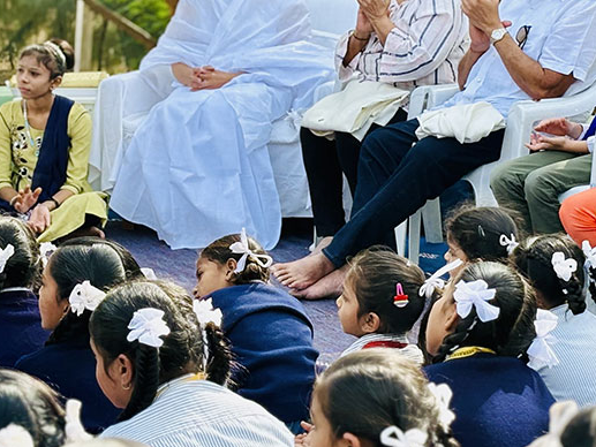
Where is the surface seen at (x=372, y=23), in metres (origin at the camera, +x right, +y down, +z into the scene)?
(0.28, -0.75, 6.26)

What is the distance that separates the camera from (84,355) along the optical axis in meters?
3.61

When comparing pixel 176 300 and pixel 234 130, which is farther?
pixel 234 130

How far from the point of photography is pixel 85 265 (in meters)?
3.80

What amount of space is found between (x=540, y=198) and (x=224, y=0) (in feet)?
7.29

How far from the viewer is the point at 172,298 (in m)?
3.17

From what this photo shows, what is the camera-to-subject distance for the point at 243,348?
3.81m

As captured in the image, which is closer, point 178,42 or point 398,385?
point 398,385

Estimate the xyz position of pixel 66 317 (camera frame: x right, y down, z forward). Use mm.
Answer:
(-498, 202, 3625)

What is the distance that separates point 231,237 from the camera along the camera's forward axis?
4202 mm

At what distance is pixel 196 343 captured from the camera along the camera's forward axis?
3110mm

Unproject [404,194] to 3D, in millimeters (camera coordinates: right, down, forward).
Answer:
(365, -101, 5785)

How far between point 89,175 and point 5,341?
3108 millimetres

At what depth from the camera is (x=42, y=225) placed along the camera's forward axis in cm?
641

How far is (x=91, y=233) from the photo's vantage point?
21.5 ft

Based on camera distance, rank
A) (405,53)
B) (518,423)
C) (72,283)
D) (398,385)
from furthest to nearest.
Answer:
1. (405,53)
2. (72,283)
3. (518,423)
4. (398,385)

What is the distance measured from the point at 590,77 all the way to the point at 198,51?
191cm

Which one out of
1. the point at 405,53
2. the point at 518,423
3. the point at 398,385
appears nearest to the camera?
the point at 398,385

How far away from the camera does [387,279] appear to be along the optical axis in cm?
376

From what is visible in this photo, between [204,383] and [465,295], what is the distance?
0.55 m

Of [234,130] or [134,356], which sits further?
[234,130]

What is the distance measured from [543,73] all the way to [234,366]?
2461mm

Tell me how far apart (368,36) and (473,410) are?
3.48m
